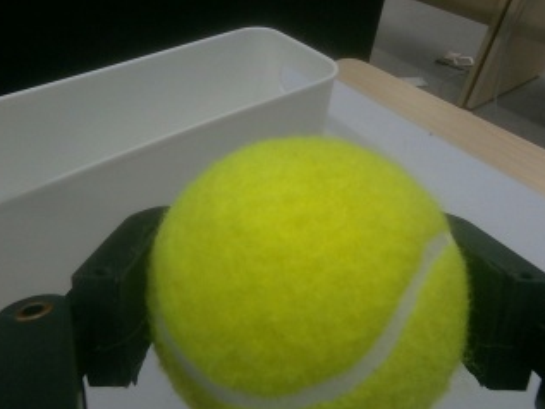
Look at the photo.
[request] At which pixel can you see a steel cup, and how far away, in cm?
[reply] steel cup not visible
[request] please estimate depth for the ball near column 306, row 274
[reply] 5.2 centimeters
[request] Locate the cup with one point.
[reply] can't see any cup
